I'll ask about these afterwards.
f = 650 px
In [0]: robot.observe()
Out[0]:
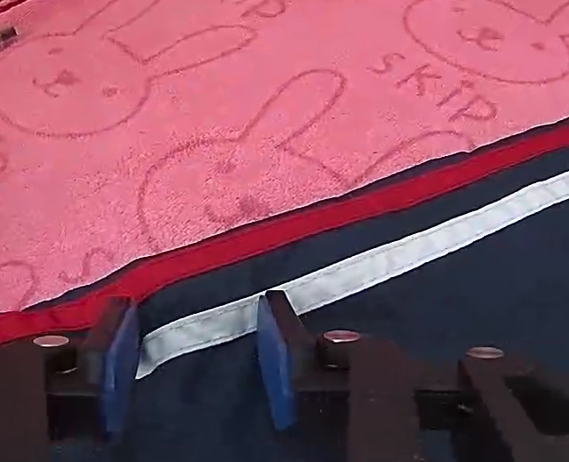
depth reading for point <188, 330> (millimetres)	156
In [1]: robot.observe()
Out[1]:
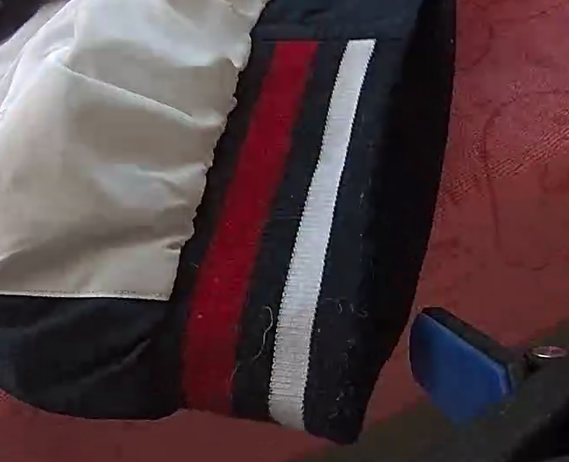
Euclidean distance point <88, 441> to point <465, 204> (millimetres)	129
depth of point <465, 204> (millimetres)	187
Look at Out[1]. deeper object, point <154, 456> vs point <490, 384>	point <154, 456>
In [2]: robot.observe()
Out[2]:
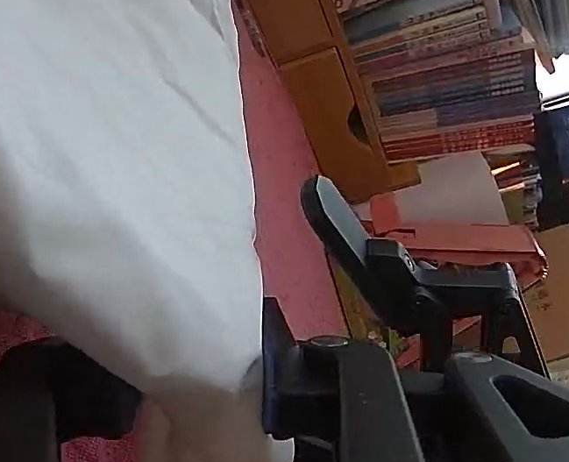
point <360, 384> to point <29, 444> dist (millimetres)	45
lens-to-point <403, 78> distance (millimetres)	777
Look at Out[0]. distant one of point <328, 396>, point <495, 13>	point <495, 13>
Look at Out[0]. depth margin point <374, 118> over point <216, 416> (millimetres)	86
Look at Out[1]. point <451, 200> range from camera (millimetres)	187
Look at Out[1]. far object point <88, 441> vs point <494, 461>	point <88, 441>
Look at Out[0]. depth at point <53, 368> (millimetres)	97
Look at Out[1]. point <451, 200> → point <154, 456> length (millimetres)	114
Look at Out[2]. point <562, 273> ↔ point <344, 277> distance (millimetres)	339
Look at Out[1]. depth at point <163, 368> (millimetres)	157
